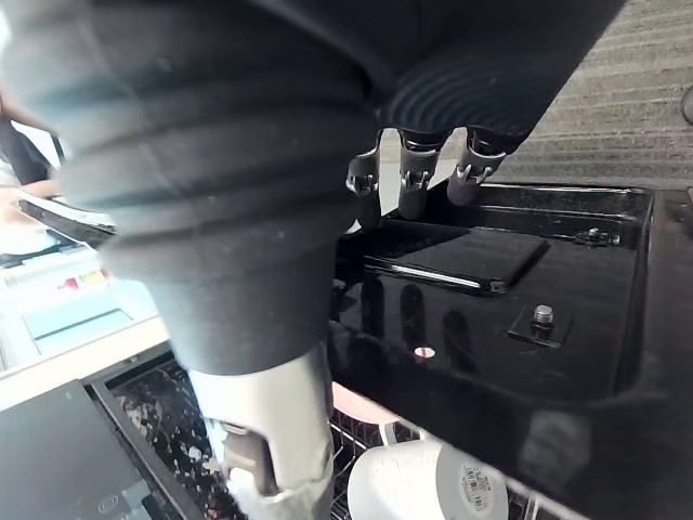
Query: Out of the spot at pixel (x=447, y=390) and the dishwasher door at pixel (x=562, y=314), which one is the farther away?
Result: The dishwasher door at pixel (x=562, y=314)
Query: How far into the scene is the spot at pixel (x=641, y=160), counting from the camera? I need it in mm.
Result: 500 millimeters
Query: Could you estimate how far the spot at pixel (x=637, y=135) is from the camera? I need it in mm.
Result: 491 millimeters
Query: what is distance of the spot at pixel (x=201, y=259) to the camera
I need it in mm.
Result: 51 millimeters
Query: The spot at pixel (x=480, y=441) is how far from the camera? I need it in mm.
Result: 67 millimeters
